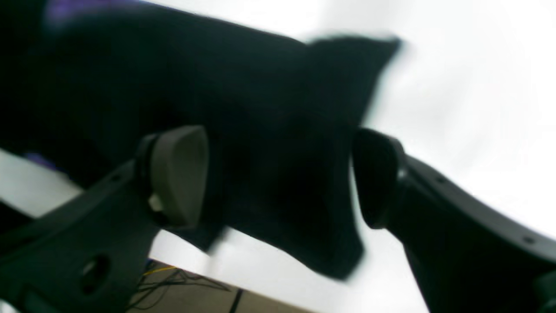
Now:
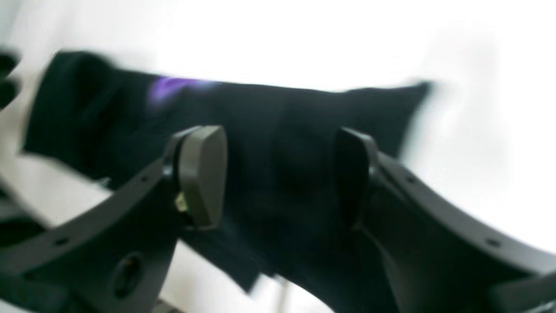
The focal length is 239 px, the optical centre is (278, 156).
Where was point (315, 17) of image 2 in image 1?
out of view
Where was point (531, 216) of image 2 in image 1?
[459, 142]
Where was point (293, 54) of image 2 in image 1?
out of view
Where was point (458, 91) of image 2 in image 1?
[426, 24]
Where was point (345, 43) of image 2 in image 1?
out of view
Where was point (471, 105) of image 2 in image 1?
[434, 41]
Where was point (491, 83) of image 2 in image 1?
[453, 21]
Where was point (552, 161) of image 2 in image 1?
[482, 97]
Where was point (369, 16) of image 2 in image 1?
out of view
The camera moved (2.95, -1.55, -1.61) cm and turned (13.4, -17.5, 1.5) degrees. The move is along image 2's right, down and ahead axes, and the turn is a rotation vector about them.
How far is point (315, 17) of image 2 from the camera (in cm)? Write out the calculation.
Match in image 1: out of view, so can't triangulate
Depth by eye ≈ 21.5 cm
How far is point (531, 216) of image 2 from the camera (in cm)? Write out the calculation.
Match in image 1: (459, 142)
Lens distortion: too large to triangulate
Depth by eye ≈ 14.8 cm
